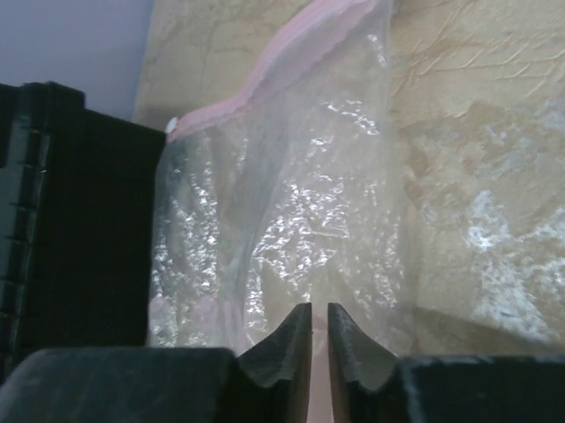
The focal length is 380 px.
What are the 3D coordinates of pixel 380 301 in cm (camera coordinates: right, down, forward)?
(4.3, 4.0, 16.5)

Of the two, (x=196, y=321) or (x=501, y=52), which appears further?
(x=196, y=321)

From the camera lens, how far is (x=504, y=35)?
0.134 m

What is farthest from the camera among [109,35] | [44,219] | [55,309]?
[109,35]

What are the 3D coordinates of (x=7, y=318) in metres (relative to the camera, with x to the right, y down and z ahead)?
(-0.202, 0.080, 0.303)

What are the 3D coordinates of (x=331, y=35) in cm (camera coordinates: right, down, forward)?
(2.7, -9.6, 20.9)

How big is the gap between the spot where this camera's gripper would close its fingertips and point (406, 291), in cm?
4.0

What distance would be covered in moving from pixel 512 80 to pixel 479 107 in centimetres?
1.4

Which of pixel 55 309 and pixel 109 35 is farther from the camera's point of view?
pixel 109 35

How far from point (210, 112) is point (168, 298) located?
16.1 cm

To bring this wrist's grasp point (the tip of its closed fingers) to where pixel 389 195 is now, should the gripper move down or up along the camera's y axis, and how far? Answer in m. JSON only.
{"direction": "up", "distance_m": 0.045}

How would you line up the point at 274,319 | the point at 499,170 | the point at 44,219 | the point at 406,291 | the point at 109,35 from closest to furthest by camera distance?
the point at 499,170 < the point at 406,291 < the point at 274,319 < the point at 44,219 < the point at 109,35

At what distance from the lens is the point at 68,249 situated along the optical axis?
31.8 centimetres

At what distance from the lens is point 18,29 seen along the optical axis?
1.600 ft

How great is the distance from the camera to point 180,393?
0.032m

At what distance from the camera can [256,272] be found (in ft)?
0.794

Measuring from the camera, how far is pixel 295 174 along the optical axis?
0.225 metres

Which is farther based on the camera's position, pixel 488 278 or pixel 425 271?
pixel 425 271

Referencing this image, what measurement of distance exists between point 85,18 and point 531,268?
586mm

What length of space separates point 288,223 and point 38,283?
0.209 meters

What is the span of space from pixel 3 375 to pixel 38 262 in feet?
0.296

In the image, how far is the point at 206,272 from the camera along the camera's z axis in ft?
0.965

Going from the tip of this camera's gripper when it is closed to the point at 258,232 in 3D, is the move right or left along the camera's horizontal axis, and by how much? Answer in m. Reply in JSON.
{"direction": "left", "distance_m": 0.028}

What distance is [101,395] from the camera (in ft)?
0.106

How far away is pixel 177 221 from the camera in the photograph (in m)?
0.332

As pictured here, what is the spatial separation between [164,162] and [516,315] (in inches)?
12.07

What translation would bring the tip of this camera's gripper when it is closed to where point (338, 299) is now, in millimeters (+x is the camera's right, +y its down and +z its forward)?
(14, 5, 40)
